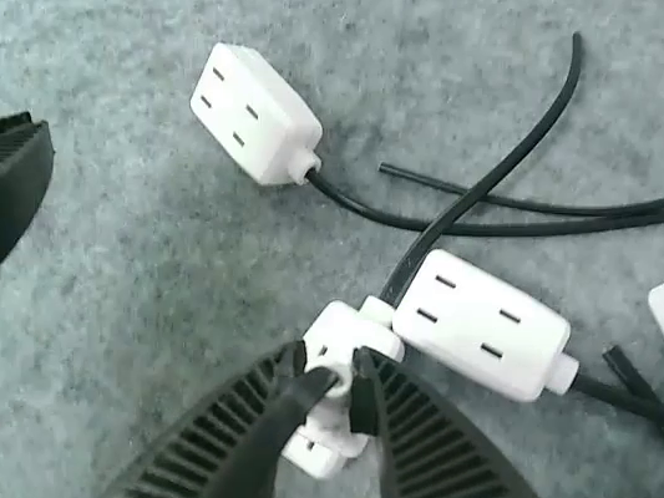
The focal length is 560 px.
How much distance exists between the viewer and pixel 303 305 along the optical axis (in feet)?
0.665

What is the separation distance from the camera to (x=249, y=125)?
0.204 metres

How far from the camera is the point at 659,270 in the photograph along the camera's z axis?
0.180 metres

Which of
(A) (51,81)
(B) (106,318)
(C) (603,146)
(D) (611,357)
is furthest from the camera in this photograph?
(A) (51,81)

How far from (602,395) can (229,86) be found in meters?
0.163

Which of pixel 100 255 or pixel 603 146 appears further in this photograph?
pixel 100 255

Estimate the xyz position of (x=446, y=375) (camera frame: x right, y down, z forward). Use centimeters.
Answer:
(3.8, 4.2, 18.4)

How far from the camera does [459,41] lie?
0.224 meters

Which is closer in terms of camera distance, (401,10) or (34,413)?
(34,413)

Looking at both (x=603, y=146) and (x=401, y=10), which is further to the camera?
(x=401, y=10)

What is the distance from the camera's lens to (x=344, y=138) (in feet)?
0.723

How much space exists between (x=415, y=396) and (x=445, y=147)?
0.126 metres

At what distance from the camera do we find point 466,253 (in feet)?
0.642

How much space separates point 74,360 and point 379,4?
18.6cm

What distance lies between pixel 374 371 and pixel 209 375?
99 millimetres

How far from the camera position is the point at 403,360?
0.188m

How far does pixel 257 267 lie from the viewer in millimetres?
211

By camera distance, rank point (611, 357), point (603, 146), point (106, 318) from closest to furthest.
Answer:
point (611, 357)
point (603, 146)
point (106, 318)

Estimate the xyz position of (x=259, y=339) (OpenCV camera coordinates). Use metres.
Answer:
(-0.026, 0.032, 0.202)

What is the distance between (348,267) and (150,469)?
0.124 meters

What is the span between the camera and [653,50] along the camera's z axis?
0.205 meters

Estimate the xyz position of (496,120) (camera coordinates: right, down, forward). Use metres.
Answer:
(0.062, -0.048, 0.210)
